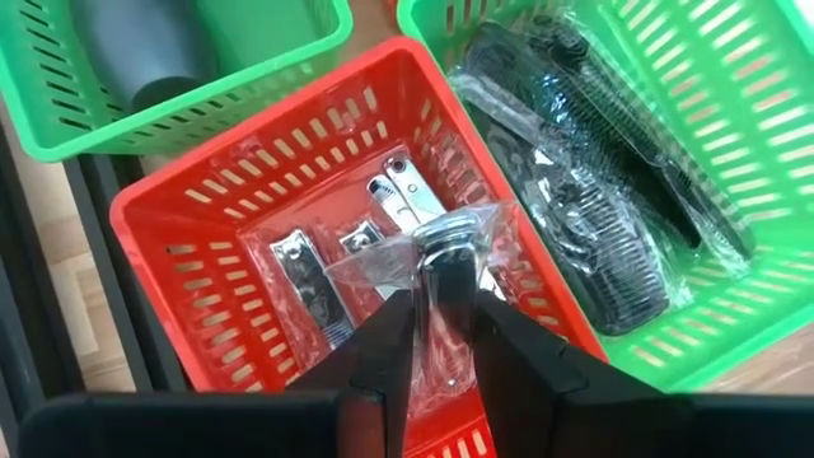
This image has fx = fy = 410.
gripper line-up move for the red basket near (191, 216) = Left by 9.2 cm / up by 0.8 cm.
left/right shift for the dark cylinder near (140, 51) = Left by 10.7 cm.
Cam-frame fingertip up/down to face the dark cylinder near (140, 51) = Up.
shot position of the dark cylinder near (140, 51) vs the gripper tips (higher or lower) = Higher.
